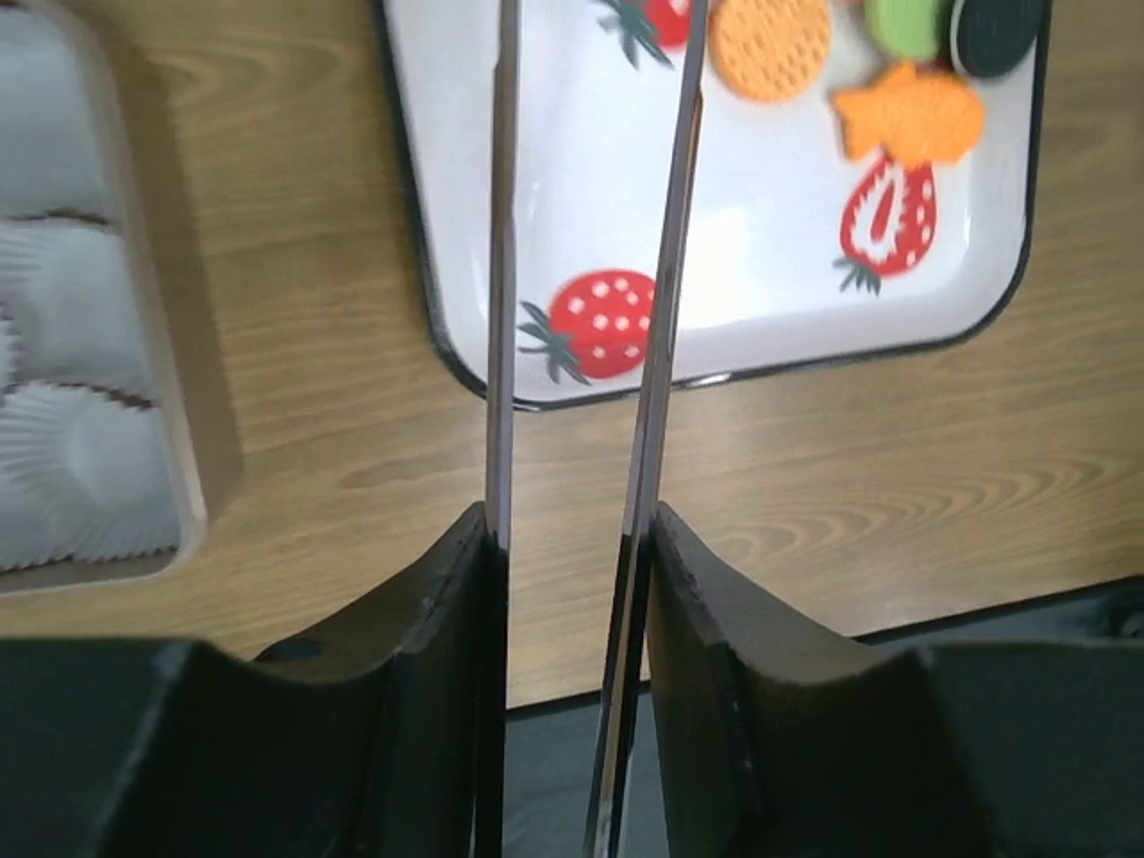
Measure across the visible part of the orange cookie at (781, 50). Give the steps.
True span: about 4.7 cm
Opposite edges: (712, 50), (828, 50)
Apparent span = 828 - 712 = 116 px
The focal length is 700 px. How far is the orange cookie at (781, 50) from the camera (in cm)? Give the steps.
Distance = focal length * true span / apparent span = 700 * 4.7 / 116 = 28.4 cm
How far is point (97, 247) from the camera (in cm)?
25.1
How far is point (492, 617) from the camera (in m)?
0.129
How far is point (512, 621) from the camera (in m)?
0.340
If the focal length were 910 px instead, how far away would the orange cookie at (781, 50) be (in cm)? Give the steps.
Distance = focal length * true span / apparent span = 910 * 4.7 / 116 = 36.9 cm
